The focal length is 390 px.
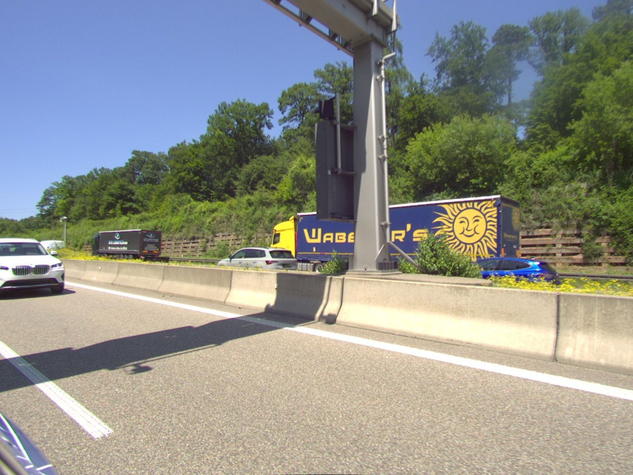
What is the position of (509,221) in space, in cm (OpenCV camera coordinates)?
(846, -68, 1712)

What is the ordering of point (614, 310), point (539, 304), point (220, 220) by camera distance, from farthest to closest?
1. point (220, 220)
2. point (539, 304)
3. point (614, 310)

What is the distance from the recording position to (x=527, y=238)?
54.3 feet

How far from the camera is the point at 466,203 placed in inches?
731

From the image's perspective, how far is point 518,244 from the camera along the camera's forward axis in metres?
16.8

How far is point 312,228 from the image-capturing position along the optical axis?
2587 centimetres

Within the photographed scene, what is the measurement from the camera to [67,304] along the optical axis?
9997 millimetres

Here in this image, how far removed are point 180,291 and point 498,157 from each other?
2558 centimetres

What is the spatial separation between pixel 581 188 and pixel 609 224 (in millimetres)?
2862

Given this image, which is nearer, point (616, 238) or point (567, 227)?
point (616, 238)

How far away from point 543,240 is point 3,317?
18871 mm

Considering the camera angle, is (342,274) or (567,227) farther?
(567,227)

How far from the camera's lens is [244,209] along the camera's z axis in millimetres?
49119

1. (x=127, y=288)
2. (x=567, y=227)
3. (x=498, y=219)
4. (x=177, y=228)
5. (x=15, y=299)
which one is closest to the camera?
(x=15, y=299)

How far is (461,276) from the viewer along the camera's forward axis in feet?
24.6

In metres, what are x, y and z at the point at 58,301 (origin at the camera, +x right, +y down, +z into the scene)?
(-6.86, 1.65, 10.65)

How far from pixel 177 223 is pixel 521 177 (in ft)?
156

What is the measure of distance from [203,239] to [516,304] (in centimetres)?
5242

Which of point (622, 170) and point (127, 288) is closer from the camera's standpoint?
point (127, 288)

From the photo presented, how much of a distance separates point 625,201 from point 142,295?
26309 mm

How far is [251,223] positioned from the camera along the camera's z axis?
47.2 m

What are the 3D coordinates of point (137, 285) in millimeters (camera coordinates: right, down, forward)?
(-5814, 1521, 12958)

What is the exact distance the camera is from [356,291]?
705 centimetres
